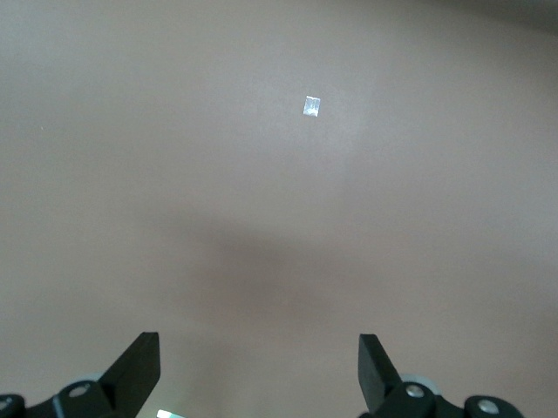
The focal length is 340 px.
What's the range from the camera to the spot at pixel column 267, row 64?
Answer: ~21.9in
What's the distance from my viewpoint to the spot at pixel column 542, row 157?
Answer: ~22.0in
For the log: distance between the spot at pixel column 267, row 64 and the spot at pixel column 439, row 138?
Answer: ~12.3in
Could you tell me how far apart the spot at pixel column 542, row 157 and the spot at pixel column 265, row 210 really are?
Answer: ~18.7in
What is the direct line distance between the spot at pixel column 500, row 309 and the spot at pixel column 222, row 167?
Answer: ~22.0in
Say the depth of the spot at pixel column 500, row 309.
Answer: ~23.9in
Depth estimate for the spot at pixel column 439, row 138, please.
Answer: ~22.2in
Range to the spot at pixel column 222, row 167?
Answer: ~23.1in
